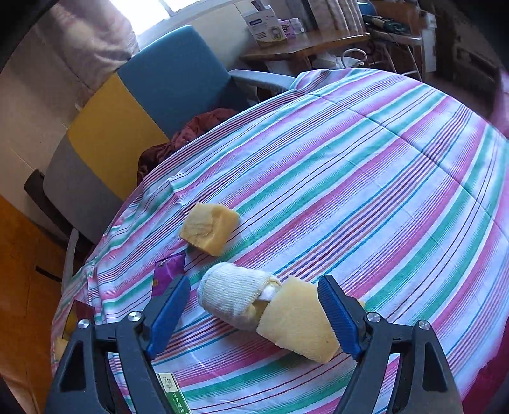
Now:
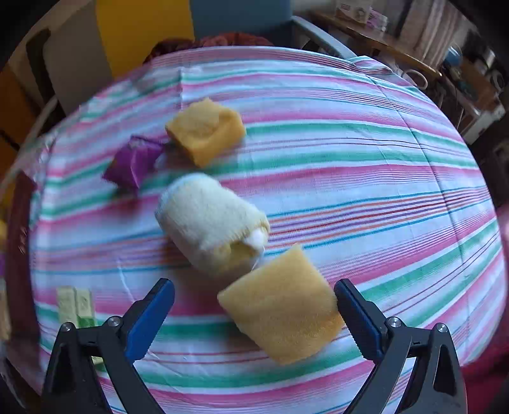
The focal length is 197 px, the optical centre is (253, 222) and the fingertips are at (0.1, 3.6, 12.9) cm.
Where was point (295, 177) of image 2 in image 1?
[288, 230]
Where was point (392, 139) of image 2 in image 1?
[354, 141]
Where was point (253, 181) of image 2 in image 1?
[259, 249]
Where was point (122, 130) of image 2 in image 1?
[148, 247]
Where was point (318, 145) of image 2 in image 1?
[296, 192]
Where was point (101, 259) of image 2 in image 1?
[172, 348]
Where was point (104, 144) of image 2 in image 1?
[140, 263]
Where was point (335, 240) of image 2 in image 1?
[338, 262]
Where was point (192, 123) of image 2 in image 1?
[195, 228]
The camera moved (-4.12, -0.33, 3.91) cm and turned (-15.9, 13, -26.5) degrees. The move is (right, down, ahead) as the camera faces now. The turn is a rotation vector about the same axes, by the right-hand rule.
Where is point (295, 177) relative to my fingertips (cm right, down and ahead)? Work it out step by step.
Same point in image 1: (288, 230)
Lens distortion: small
With the camera's turn undone = (288, 230) rotated by (15.9, -13, 26.5) degrees = (250, 181)
Disparity in x = 250 - 295 = -45 px
Pixels from centre = 250 - 253 = -3 px
Depth = (focal length · move right - pixels from centre · move ahead) / disparity = (197 · (-4.12) - (-3) · 3.91) / (-45) = (-811.64 - (-11.73)) / (-45) = -799.91 / (-45) = 17.8 cm
Right of the camera ≈ 3.9 cm
Down from the camera ≈ -4.2 cm
Offset = (right, down, depth) - fingertips = (3.9, -4.2, 17.8) - (0.1, 3.6, 12.9) = (3.8, -7.8, 4.9) cm
Between the fingers? no
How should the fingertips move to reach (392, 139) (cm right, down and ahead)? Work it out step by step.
Same point in image 1: (354, 141)
Lens distortion: too large to triangulate
Estimated depth ≈ 19.5 cm
Right of the camera ≈ 18.5 cm
Down from the camera ≈ -11.0 cm
Offset = (right, down, depth) - fingertips = (18.5, -11.0, 19.5) - (0.1, 3.6, 12.9) = (18.4, -14.6, 6.6) cm
Between the fingers? no
